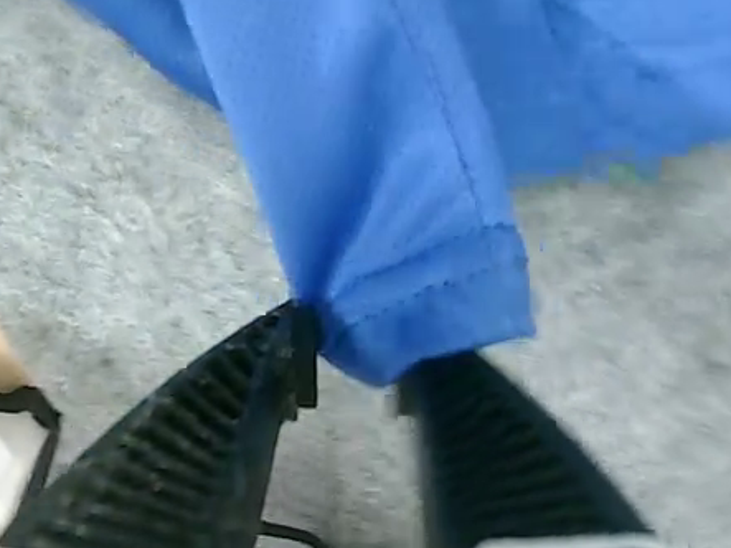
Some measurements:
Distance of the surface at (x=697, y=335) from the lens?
Roughly 0.180 meters.
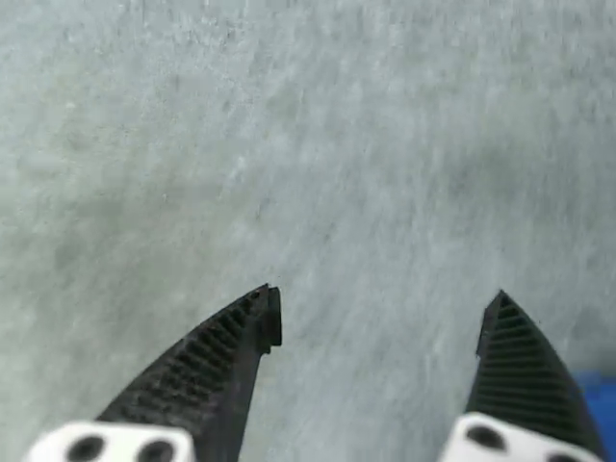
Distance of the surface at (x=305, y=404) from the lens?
Roughly 0.260 meters.
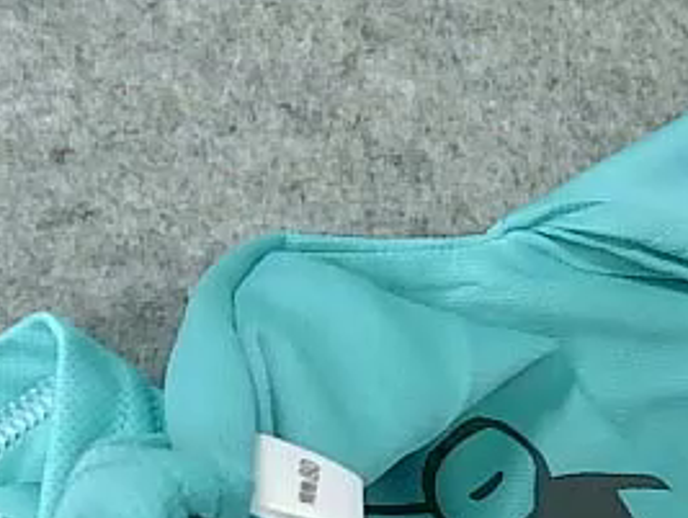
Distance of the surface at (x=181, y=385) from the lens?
Roughly 0.172 meters.
